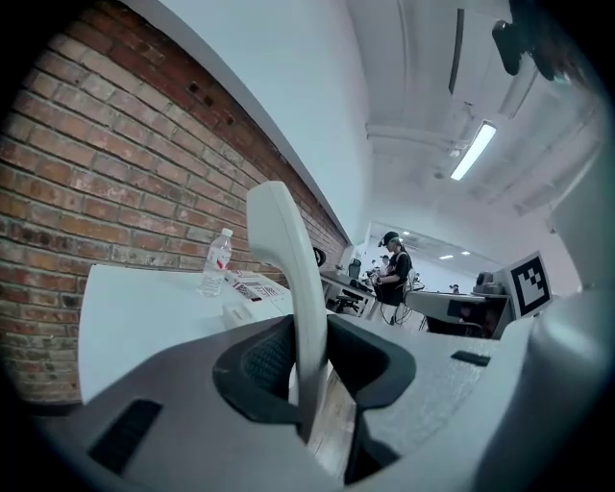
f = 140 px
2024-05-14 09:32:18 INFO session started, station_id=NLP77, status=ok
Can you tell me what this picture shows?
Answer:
A gripper with black fingers holds a white handset near a white table with a plastic bottle on it, while a person in a dark cap and dark shirt stands in the background of the room.
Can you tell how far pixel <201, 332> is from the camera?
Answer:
Approximately 25.6 centimeters.
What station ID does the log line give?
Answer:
NLP77
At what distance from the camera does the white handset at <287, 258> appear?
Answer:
It's 8.7 centimeters away.
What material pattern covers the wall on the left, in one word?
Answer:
Brick
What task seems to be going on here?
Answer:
Gripping a white telephone handset
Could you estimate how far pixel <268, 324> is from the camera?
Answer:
The camera is 8.0 centimeters from pixel <268, 324>.
